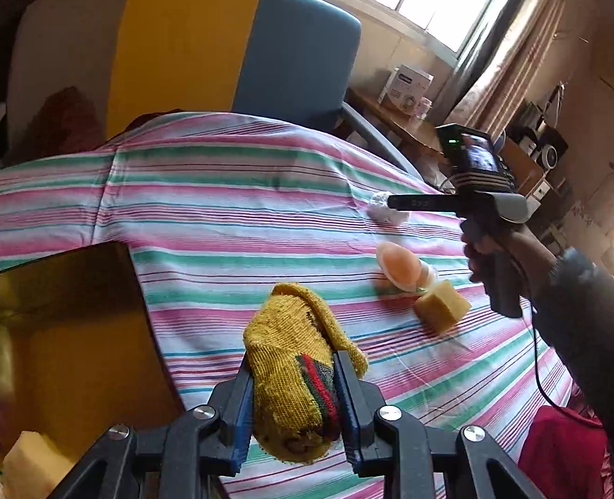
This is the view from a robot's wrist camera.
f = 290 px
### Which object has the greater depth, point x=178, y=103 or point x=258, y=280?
point x=178, y=103

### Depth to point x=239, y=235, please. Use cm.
30.7

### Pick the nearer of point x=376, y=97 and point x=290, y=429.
point x=290, y=429

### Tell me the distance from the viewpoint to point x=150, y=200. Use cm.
28.9

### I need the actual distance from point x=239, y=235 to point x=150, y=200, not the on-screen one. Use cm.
11.3

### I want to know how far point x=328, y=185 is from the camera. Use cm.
42.6

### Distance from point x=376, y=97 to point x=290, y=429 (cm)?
139.6

